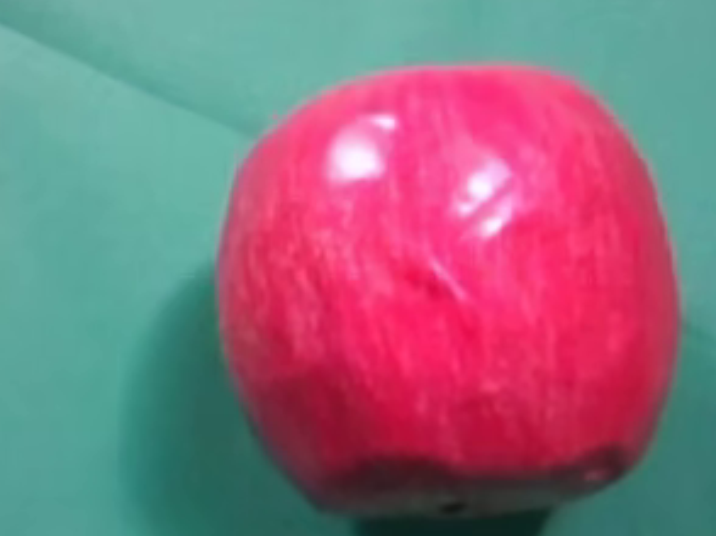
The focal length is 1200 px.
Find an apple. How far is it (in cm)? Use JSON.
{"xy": [451, 288], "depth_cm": 16.8}
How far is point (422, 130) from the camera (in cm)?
17.4
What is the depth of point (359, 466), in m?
0.181
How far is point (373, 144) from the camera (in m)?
0.175
